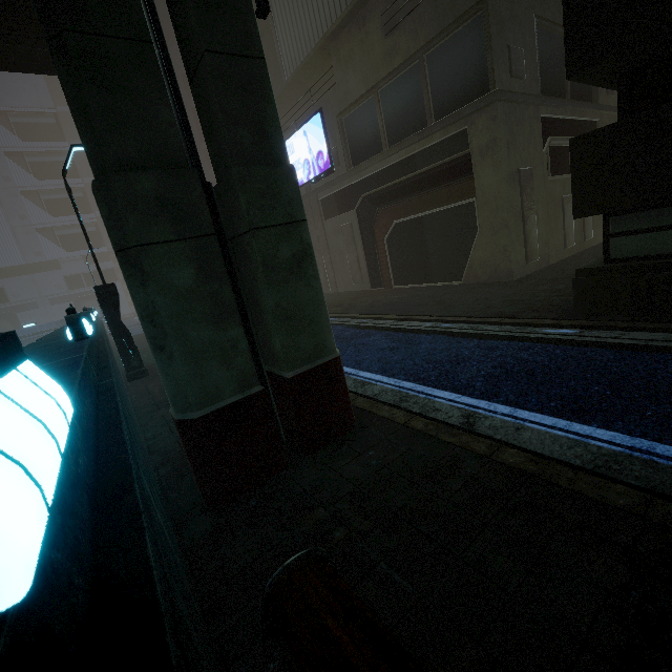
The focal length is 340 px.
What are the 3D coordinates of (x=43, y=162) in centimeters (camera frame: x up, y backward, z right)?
(2950, -5703, -4964)

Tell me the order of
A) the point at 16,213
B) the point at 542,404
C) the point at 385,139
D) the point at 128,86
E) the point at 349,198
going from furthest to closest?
the point at 16,213 > the point at 349,198 > the point at 385,139 > the point at 542,404 > the point at 128,86

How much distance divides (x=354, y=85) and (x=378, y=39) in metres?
2.02

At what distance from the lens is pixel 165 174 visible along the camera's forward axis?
323 cm

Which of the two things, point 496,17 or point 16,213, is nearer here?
point 496,17

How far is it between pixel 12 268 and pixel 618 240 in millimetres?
79293

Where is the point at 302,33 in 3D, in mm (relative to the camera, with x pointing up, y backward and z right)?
(15524, -17219, -1695)

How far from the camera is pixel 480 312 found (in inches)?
362

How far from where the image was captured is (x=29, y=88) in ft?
180

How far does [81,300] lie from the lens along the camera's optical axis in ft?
200

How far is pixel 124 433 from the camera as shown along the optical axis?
6.98ft

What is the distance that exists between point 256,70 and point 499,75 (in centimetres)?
1121

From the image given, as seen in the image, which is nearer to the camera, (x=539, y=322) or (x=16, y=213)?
(x=539, y=322)

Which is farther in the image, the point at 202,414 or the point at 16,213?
the point at 16,213

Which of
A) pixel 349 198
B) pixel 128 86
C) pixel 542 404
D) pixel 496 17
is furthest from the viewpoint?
pixel 349 198

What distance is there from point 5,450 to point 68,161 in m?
12.1

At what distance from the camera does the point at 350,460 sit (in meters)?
4.11

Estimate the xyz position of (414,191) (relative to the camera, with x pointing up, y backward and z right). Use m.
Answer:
(6.37, -14.82, 3.45)

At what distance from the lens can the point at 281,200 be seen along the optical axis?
155 inches

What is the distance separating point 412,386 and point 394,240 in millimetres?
12345

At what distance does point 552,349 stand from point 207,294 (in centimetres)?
577

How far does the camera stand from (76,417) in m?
1.69

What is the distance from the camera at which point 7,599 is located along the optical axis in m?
0.47
